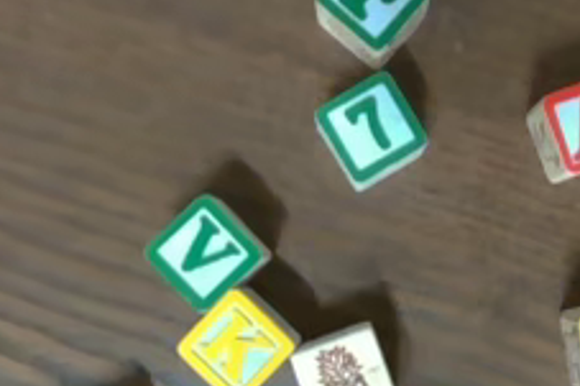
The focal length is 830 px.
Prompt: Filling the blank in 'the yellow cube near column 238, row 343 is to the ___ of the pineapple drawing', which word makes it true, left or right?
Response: Left.

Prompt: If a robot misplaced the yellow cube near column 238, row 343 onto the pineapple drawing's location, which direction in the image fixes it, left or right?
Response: Left.

